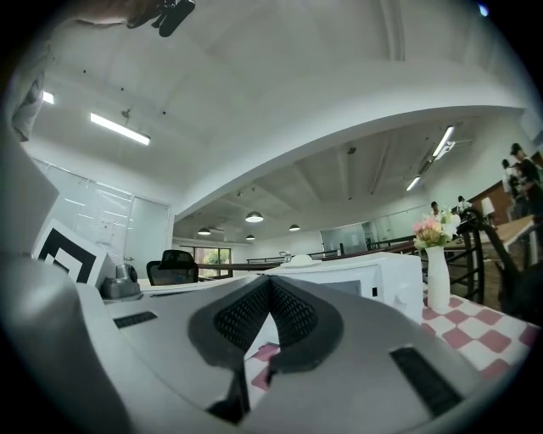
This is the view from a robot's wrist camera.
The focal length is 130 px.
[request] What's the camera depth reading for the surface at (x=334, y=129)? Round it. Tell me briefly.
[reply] Somewhere near 1.1 m.
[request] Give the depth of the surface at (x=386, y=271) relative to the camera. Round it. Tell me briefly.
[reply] Around 0.2 m.
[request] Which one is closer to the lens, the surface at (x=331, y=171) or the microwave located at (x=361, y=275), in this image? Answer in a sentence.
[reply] The microwave located at (x=361, y=275) is nearer.
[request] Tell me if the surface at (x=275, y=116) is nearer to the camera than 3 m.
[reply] Yes
